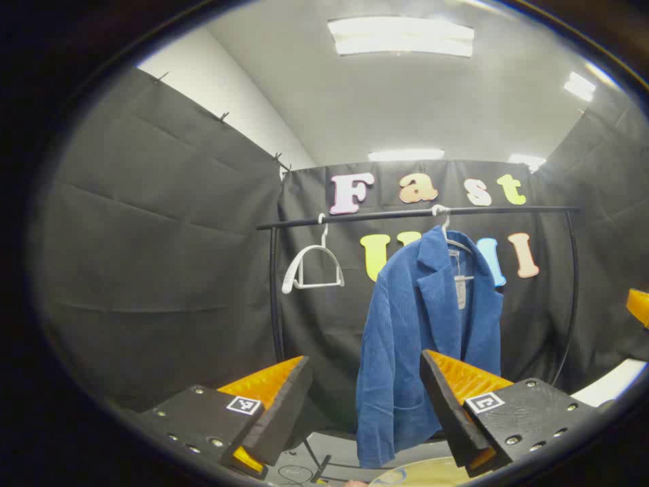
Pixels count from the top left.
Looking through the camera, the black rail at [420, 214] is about 49.5 cm away.
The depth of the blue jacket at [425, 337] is 35.0 cm.
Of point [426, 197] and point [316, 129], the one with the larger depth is point [316, 129].
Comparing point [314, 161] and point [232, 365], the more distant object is point [314, 161].
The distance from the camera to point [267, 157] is 137.7 cm.
